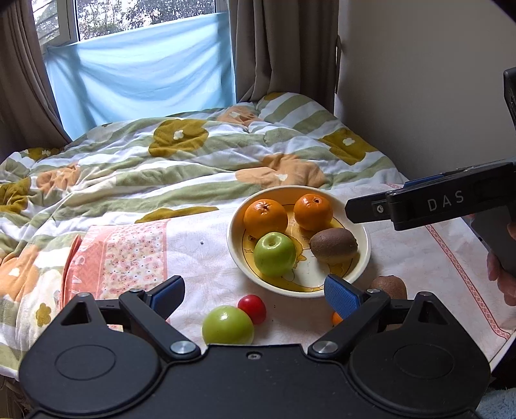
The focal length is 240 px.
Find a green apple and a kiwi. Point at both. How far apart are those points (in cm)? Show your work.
Green apple: pixel (274, 250), depth ~ 28.2 cm
Kiwi: pixel (332, 246), depth ~ 30.2 cm
Gap across the image ~ 7.7 cm
Depth gap = 30.2 - 28.2 = 2.0 cm
Distance = sqrt(gap across the image**2 + depth gap**2) = sqrt(7.7**2 + 2.0**2) = 8.0 cm
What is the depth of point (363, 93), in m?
1.076
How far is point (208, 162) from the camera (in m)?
0.840
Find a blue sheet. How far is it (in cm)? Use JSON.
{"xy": [165, 69], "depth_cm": 116.4}
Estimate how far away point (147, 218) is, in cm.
67.0
